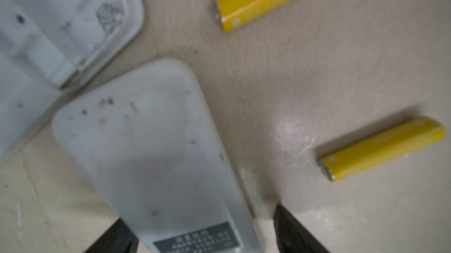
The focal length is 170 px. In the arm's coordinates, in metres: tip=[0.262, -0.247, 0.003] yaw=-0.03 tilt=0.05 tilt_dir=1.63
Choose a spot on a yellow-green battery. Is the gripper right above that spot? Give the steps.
Yellow-green battery: at (401, 140)
Where the gripper would land: (204, 216)
Error right in the picture ≈ 0.077 m
Error up in the picture ≈ 0.051 m
Picture right, in the arm's axes = (cos(yaw), sin(yaw)) = (cos(-0.03), sin(-0.03)) = (1.000, -0.030)
Picture up, in the arm's axes = (-sin(yaw), cos(yaw)) = (0.030, 1.000)
Move = error right × picture right + error up × picture up = 0.077 × (1.000, -0.030) + 0.051 × (0.030, 1.000) = (0.079, 0.049) m
Target = tip + move = (0.262, -0.247) + (0.079, 0.049) = (0.341, -0.198) m
Distance to move = √(0.079² + 0.049²) = 0.093 m
Lined up (within 0.02 m)? 0.093 ≥ 0.02, so no
